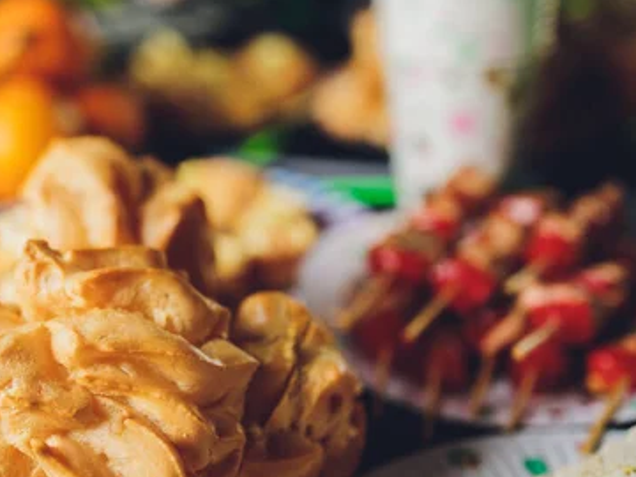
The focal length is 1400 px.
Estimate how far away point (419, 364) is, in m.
0.601
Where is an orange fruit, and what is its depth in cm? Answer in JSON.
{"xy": [22, 37], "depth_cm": 78.8}
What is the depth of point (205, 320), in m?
0.493
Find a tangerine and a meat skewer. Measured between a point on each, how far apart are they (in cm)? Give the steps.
Tangerine: at (9, 135), depth: about 74.8 cm
Meat skewer: at (564, 325), depth: about 59.1 cm
Difference across the image: about 27.1 cm
Depth difference = 74.8 - 59.1 = 15.7 cm
Straight-line distance = sqrt(difference across the image^2 + depth difference^2) = sqrt(27.1^2 + 15.7^2) = 31.3 cm
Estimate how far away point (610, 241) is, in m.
0.645
